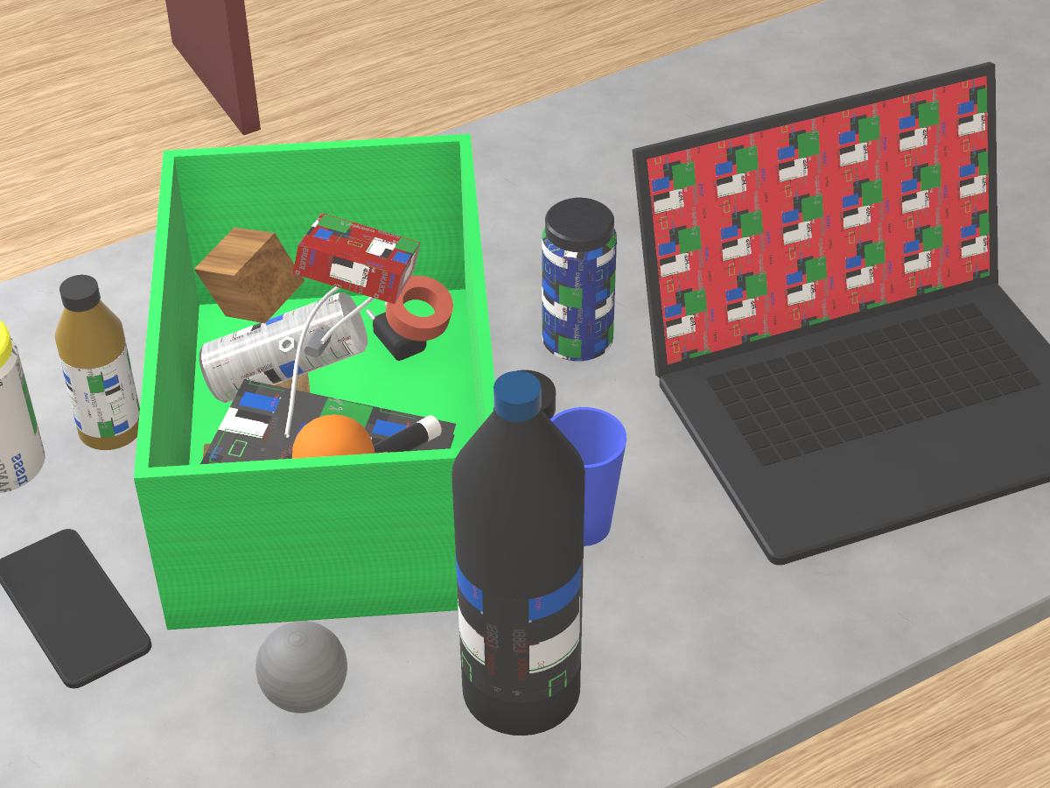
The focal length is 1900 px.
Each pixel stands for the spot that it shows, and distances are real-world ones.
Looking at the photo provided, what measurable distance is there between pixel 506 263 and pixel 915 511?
46.1 cm

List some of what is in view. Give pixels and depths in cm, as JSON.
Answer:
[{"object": "ball", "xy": [301, 666], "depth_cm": 135.6}, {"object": "can", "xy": [265, 355], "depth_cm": 156.9}]

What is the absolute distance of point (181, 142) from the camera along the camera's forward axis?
118.13 inches

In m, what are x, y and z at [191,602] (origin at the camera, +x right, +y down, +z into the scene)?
(-0.252, 0.158, 1.436)

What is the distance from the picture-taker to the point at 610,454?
1.495 meters

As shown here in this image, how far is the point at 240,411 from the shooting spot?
153.4cm

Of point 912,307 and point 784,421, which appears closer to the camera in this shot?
point 784,421

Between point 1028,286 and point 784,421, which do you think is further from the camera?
point 1028,286

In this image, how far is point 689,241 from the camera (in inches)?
62.70

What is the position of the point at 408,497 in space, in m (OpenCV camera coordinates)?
(-0.084, 0.075, 1.374)

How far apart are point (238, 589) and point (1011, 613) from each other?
59.1 centimetres

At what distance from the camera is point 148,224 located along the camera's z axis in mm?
2855

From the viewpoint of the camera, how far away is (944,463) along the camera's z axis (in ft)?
5.116

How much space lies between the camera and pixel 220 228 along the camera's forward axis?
5.443 ft

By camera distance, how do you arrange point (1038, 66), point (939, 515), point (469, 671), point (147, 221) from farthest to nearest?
1. point (147, 221)
2. point (1038, 66)
3. point (939, 515)
4. point (469, 671)

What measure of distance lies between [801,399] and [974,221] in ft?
0.782

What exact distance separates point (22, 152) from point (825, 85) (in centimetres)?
150.4

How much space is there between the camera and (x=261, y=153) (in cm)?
160.7
